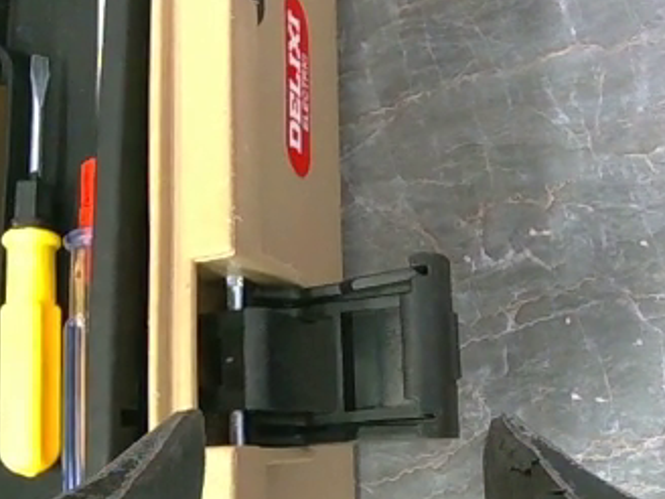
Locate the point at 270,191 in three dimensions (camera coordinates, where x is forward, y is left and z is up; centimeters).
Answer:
(29.5, 2.2, 2.1)

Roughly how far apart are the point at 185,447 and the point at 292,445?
107mm

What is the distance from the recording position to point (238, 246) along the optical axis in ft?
0.703

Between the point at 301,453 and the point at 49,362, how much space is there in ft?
0.303

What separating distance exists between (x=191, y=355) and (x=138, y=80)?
3.18 inches

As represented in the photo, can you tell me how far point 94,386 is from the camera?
208 mm

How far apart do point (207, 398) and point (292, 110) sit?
0.155 meters

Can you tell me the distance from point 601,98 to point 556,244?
0.225 feet

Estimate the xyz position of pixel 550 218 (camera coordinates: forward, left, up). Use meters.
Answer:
(0.356, -0.097, 0.014)

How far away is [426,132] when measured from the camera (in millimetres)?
388

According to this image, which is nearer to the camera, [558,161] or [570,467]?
[570,467]

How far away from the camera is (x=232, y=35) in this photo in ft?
0.746

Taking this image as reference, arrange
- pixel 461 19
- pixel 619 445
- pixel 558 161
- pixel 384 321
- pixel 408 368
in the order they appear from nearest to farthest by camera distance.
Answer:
1. pixel 408 368
2. pixel 384 321
3. pixel 619 445
4. pixel 558 161
5. pixel 461 19

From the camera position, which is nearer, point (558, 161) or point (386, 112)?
point (558, 161)

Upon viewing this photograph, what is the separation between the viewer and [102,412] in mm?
205

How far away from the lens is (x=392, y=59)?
40.4cm

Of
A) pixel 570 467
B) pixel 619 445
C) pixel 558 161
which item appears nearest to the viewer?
pixel 570 467

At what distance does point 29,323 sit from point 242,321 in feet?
0.280

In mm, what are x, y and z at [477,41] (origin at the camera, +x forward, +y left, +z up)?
(389, -69, 98)

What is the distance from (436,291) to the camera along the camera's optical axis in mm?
212

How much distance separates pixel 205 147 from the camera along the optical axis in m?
0.220

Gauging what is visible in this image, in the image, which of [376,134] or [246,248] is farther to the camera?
[376,134]

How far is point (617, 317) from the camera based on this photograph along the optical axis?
335 millimetres
